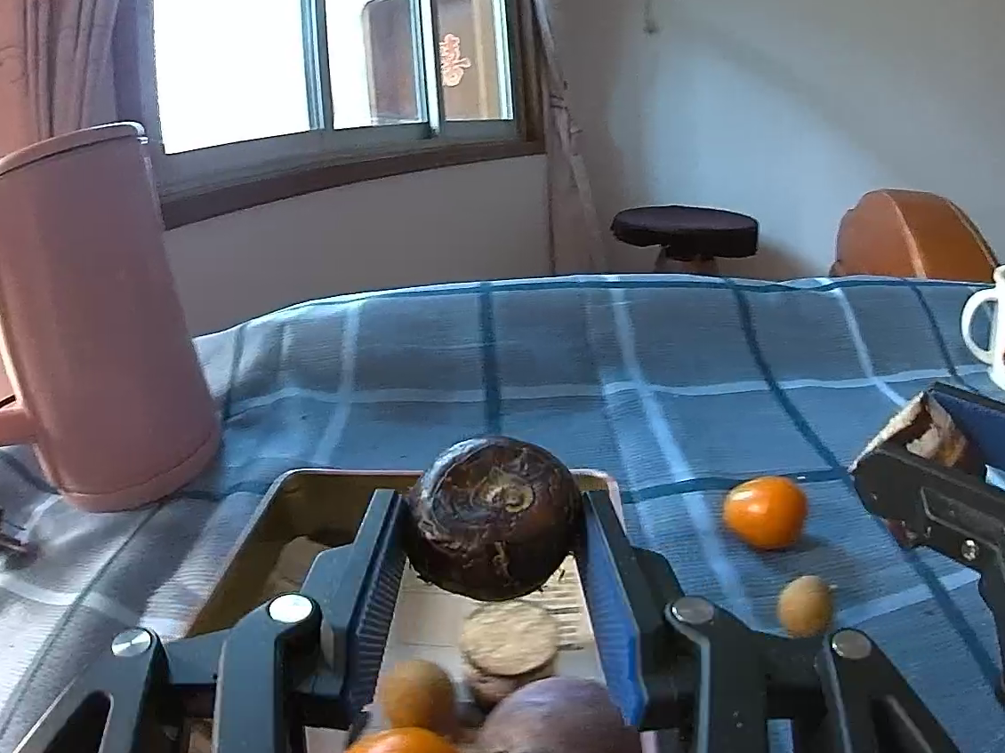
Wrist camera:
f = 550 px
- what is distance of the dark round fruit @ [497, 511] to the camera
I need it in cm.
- 10.8 centimetres
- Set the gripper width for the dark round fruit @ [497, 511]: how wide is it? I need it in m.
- 0.036 metres
